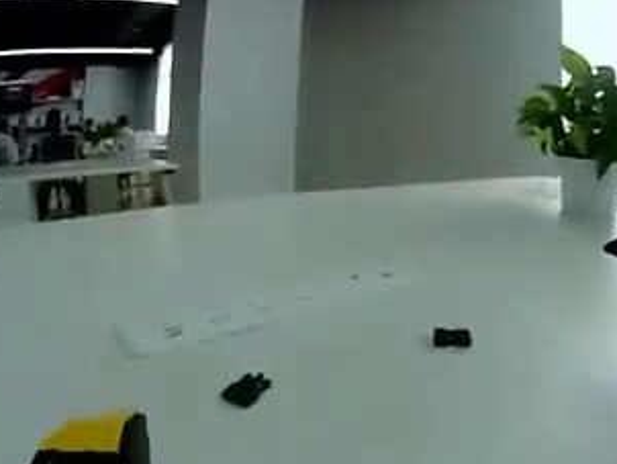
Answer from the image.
- Work out how far the spot at pixel <511, 195> is from the spot at pixel <393, 156>. Answer in feet. Leave out the unit.
= 7.0
- Taking 3 feet as the threshold, is the spot at pixel <477, 150> beyond it from the camera? Answer yes or no.
= yes
- Need to know if the spot at pixel <393, 156> is further from the camera than the spot at pixel <550, 39>. Answer yes or no.
= yes
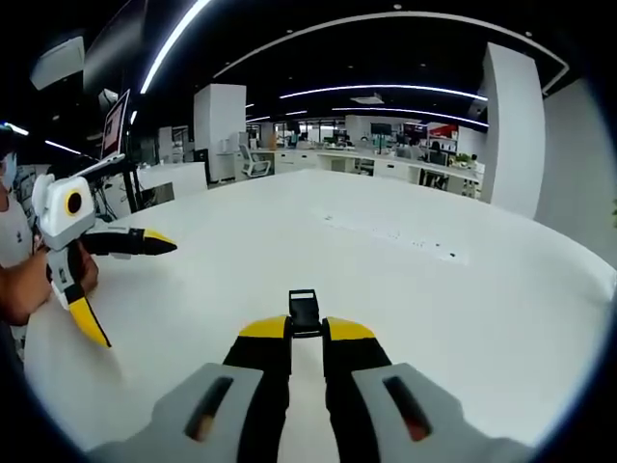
- Work out how far the spot at pixel <460, 122> is from the spot at pixel <159, 237>. Answer in feet. Leave out the unit.
= 20.8
- Taking 5.2 feet as the threshold, is the spot at pixel <460, 122> beyond it from the camera? Answer yes or no.
= yes
- Need to know if the spot at pixel <186, 251> is further from the camera than the spot at pixel <272, 119>. Answer yes or no.
= no
